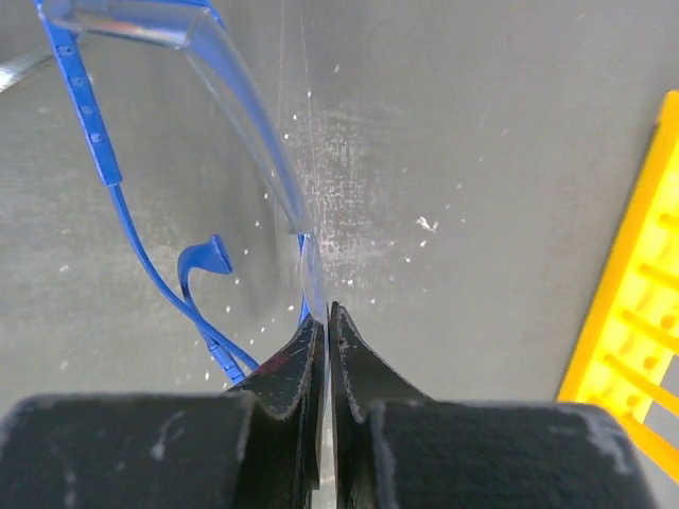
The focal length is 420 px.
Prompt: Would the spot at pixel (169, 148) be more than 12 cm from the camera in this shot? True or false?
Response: true

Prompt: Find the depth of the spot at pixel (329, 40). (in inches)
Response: It's 6.9 in away.

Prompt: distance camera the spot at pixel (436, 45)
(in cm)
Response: 18.7 cm, roughly.

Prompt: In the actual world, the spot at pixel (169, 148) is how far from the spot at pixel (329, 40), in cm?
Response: Approximately 8.1 cm.

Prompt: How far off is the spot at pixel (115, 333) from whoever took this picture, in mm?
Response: It's 192 mm away.

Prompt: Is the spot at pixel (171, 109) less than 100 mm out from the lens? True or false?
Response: false

